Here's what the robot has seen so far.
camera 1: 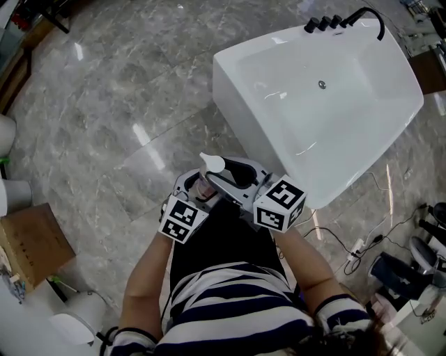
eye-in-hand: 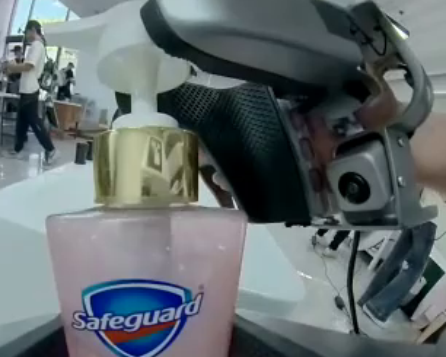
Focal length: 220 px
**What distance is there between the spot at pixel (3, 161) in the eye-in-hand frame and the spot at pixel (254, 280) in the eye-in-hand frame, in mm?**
roughly 2699 millimeters

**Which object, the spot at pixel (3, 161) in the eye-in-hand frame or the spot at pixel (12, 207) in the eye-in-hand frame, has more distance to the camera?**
the spot at pixel (3, 161) in the eye-in-hand frame

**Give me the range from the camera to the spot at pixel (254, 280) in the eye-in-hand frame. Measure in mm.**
roughly 403 millimeters

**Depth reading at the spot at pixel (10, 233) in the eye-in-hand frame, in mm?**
roughly 266 millimeters

